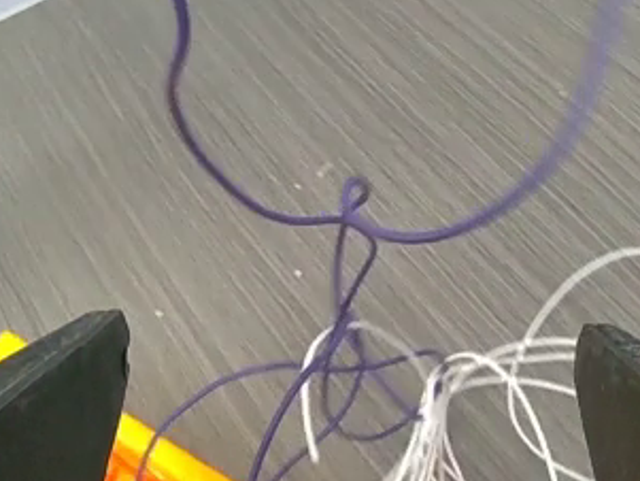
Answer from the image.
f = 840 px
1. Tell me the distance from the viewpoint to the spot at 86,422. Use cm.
13.1 centimetres
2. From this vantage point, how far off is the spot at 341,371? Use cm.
39.5 centimetres
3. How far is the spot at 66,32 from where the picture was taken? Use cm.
55.2 centimetres
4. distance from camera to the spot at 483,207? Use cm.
43.6 centimetres
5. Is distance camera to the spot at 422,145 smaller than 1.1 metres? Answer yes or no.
yes
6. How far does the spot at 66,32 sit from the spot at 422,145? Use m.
0.253 metres
